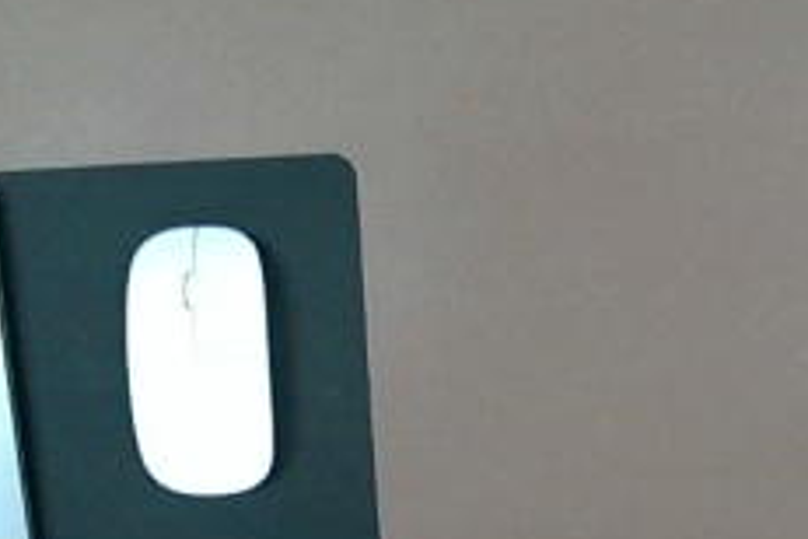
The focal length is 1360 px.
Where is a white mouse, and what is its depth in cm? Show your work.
Position in the image: (197, 344)
Edge pixels: (199, 229), (199, 495)
Span in the image = 495 - 229 = 266 px
Actual span: about 11.3 cm
Distance = focal length * actual span / span in the image = 1360 * 11.3 / 266 = 57.8 cm
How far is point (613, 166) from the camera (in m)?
0.578
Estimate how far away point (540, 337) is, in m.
0.585
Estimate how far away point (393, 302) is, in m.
0.582
